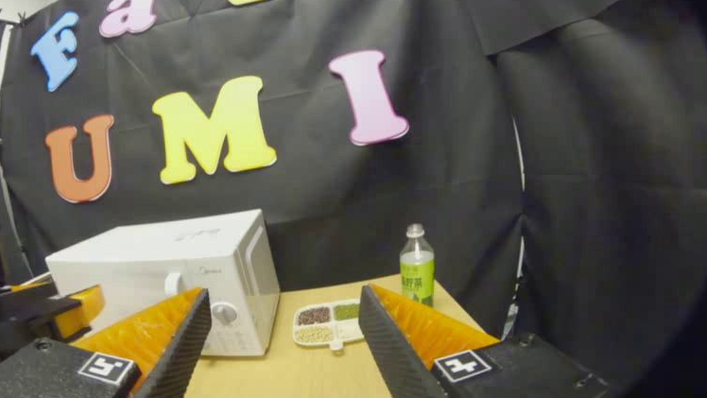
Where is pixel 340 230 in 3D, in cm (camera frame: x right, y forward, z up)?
(-3.3, 82.8, -9.6)

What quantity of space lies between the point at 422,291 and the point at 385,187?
0.393m

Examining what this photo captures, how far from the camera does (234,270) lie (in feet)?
1.301

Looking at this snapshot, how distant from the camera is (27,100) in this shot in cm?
57.0

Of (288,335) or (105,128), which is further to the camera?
(105,128)

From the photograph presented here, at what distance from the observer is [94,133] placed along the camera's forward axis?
2.219 feet

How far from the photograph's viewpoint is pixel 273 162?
2.598 feet

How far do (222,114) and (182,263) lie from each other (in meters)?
0.549

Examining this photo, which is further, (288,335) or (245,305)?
(288,335)

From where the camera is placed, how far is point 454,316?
0.500 metres

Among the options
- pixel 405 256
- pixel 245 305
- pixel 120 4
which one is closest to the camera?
pixel 245 305

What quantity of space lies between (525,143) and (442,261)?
17.47 inches

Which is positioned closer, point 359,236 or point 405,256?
point 405,256

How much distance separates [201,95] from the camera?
746 millimetres

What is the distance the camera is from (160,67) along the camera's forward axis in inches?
27.80

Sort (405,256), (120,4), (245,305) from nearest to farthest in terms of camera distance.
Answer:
(245,305) < (405,256) < (120,4)

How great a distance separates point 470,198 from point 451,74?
0.395 meters

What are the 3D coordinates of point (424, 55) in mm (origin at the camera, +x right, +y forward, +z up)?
(234, 780, 456)

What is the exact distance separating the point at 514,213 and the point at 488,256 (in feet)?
0.543

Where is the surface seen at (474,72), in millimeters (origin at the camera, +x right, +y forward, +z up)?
(382, 770, 395)

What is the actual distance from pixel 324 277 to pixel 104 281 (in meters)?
0.586

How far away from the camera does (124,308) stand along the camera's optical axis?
38.1 centimetres

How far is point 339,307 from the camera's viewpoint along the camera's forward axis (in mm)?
594
